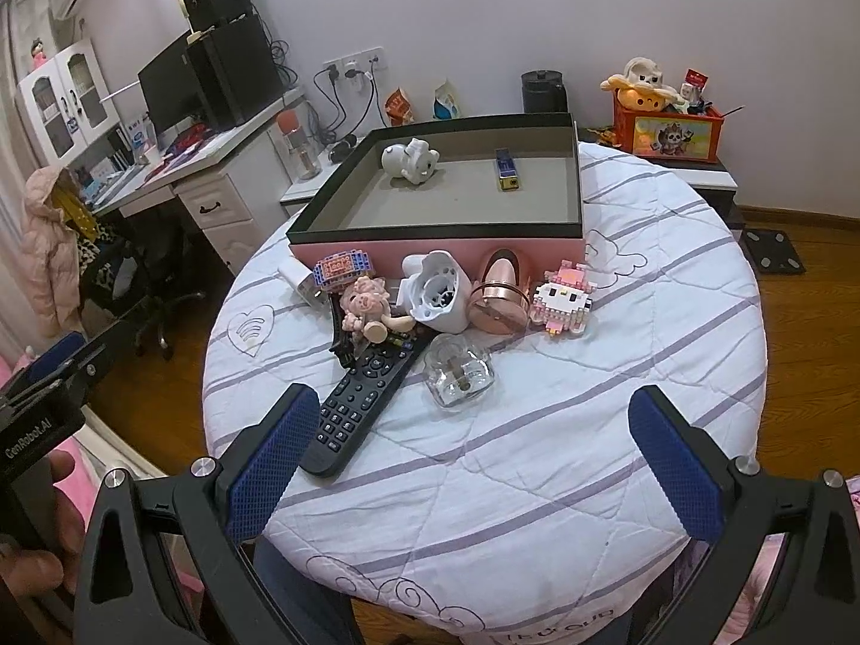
In reality, the rose-gold container seen at (500,293) is 41 mm wide.
The Euclidean distance from the rose-gold container seen at (500,293) to the box seen at (460,212) measures 158 mm.
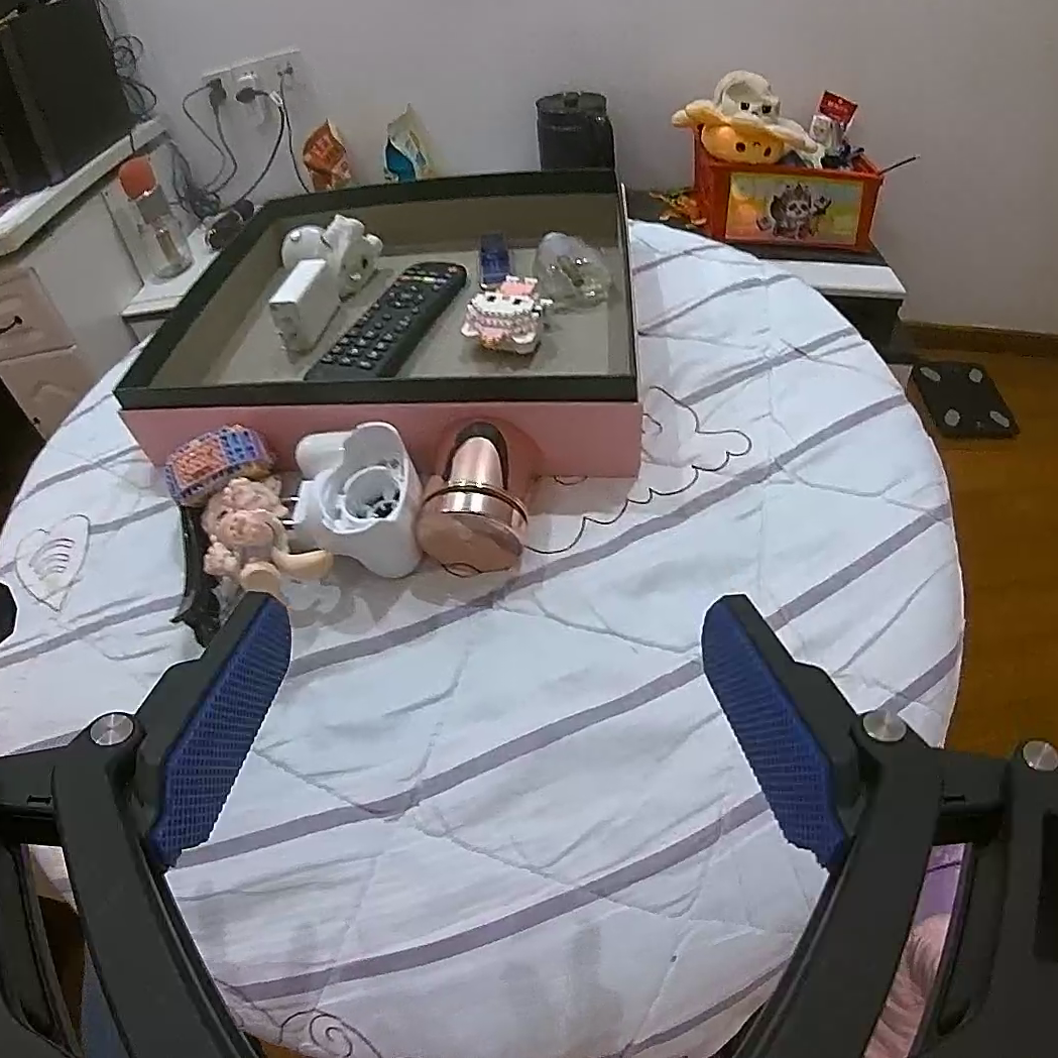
In reality, the copper cup seen at (473,511) is 42 mm wide.
The Euclidean distance from the pink cover seen at (585,438) to the copper cup seen at (473,511) measures 66 mm.
